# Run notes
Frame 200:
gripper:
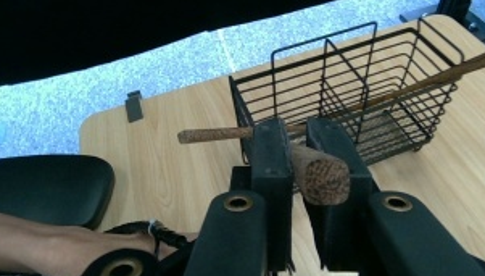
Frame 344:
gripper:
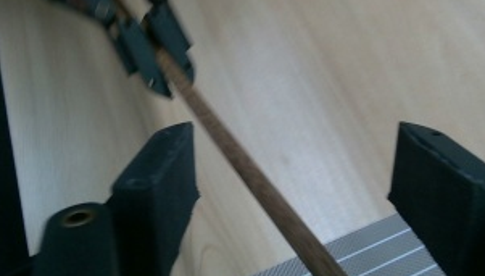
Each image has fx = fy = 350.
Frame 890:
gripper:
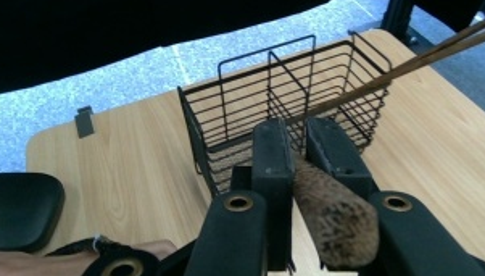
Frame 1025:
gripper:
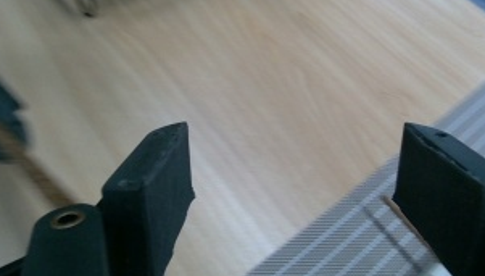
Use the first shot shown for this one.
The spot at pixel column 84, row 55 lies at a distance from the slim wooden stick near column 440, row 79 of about 48.0 inches.
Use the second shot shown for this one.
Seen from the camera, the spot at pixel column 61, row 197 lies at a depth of 9.0 inches.
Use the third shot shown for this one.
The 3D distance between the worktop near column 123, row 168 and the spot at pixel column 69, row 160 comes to 2.9 inches.
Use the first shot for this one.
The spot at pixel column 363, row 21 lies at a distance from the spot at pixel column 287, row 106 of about 51.3 inches.
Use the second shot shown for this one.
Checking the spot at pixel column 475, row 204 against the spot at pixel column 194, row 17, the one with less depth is the spot at pixel column 475, row 204.
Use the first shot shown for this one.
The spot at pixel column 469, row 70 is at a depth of 11.0 inches.
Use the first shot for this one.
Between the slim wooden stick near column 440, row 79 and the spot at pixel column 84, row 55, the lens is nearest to the slim wooden stick near column 440, row 79.
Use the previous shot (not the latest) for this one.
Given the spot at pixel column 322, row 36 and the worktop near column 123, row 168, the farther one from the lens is the spot at pixel column 322, row 36.
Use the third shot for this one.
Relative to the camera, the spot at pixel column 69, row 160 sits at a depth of 18.4 inches.
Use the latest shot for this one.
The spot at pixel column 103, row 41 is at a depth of 12.7 inches.
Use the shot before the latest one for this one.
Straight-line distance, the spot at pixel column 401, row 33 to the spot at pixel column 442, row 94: 46.7 inches.
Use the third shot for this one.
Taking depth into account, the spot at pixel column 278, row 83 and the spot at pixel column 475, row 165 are 11.5 inches apart.
